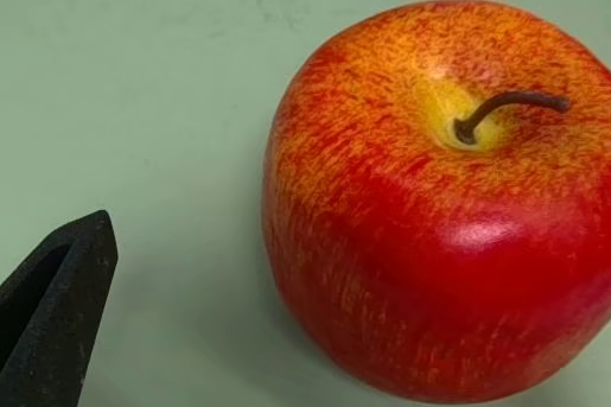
Is the width of the apple shorter than 10 cm?
A. No B. Yes
B
In which direction, left or right, would the apple need to slide to be horizontally centred in this wrist-camera image?
A. left B. right
A
